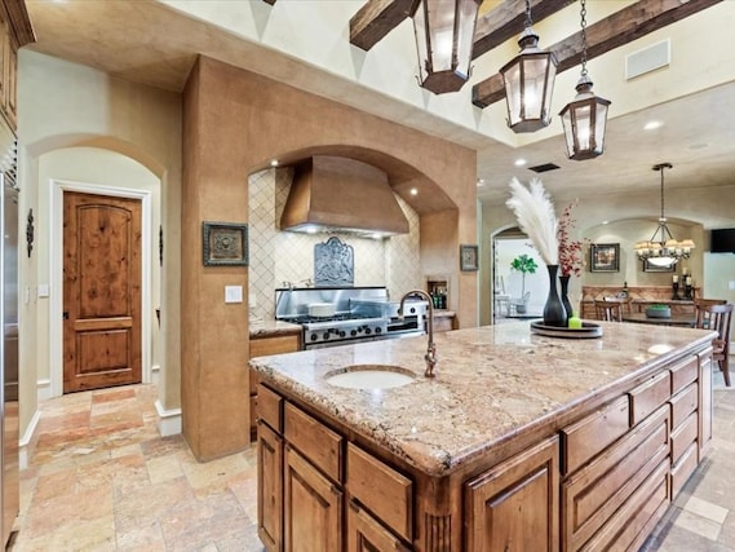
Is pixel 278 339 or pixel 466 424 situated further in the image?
pixel 278 339

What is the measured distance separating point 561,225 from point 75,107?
141 inches

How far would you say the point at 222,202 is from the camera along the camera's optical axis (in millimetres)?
2865

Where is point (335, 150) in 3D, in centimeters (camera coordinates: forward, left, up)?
(380, 32, 124)

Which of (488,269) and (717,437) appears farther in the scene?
(488,269)

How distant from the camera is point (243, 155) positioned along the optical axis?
295 centimetres

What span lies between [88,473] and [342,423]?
2520 millimetres

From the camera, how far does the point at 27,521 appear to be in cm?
217

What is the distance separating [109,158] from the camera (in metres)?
4.61

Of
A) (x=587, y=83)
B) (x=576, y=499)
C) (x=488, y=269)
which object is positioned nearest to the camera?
(x=576, y=499)

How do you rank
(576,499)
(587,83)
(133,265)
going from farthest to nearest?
(133,265), (587,83), (576,499)

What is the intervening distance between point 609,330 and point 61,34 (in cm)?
422

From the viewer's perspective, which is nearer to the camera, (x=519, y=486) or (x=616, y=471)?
(x=519, y=486)

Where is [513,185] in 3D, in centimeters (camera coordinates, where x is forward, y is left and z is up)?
(233, -90, 56)

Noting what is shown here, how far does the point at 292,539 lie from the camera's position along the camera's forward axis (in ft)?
4.98

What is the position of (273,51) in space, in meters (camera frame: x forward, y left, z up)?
(2.71, 0.66, 1.58)

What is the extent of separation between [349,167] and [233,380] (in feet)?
8.03

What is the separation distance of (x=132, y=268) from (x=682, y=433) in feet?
17.9

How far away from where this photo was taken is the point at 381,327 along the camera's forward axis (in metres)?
4.02

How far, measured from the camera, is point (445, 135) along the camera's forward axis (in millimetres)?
4208

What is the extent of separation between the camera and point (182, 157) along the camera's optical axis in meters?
3.31

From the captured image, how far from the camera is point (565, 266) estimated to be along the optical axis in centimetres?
260

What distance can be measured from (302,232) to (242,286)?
1.48 meters
